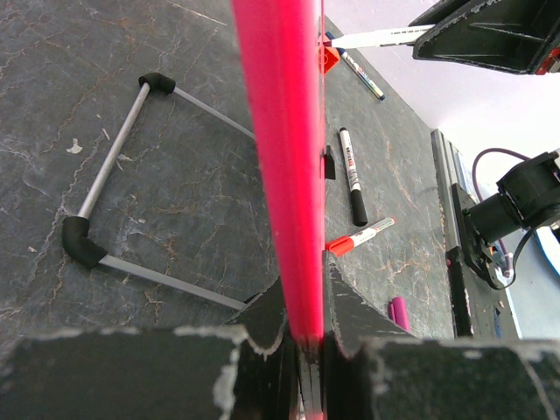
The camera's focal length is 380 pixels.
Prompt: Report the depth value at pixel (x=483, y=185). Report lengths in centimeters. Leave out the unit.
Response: 81.1

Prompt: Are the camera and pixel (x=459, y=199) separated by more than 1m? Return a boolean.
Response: False

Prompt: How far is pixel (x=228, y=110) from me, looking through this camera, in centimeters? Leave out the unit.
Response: 32.3

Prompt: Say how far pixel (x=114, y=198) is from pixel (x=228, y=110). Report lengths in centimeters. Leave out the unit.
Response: 14.3

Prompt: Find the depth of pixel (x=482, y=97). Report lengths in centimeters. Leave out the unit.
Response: 73.0

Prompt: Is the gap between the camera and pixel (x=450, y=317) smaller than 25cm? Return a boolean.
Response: False

